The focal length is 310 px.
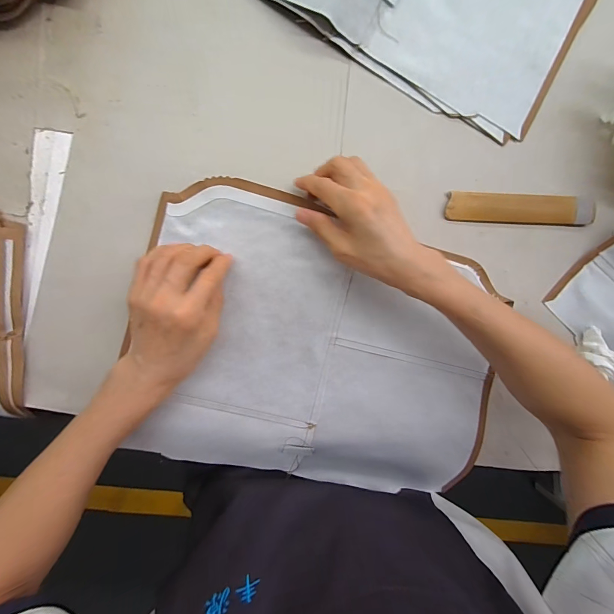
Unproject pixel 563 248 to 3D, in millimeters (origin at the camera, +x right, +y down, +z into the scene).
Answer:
(298, -69, 365)

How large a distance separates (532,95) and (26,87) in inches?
20.28

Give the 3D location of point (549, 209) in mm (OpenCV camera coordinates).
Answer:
(269, -108, 348)

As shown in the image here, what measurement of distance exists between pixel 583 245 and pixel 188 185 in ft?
1.460

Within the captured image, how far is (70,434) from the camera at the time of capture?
0.265 m

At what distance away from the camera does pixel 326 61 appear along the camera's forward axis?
0.319 m

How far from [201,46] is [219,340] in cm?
29.3

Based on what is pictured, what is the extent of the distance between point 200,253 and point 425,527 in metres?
0.329

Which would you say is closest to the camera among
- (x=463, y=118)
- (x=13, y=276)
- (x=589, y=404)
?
(x=589, y=404)

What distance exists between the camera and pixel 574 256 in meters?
0.366

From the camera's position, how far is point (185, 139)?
313 millimetres

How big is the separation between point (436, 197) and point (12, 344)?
457mm

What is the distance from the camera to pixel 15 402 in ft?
1.002

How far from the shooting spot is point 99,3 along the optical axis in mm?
298

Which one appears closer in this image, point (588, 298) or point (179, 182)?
point (179, 182)

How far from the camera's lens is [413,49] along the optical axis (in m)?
0.320

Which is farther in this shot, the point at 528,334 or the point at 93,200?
the point at 93,200

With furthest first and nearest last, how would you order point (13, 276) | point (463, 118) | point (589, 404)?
point (463, 118), point (13, 276), point (589, 404)

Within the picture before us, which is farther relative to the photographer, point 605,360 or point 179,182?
point 605,360

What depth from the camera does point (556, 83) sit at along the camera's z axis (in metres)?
0.343

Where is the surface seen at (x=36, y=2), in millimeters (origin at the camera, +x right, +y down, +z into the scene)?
(-251, -282, 291)

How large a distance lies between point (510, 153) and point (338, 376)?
31.3 centimetres

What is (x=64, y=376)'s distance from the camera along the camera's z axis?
12.41 inches
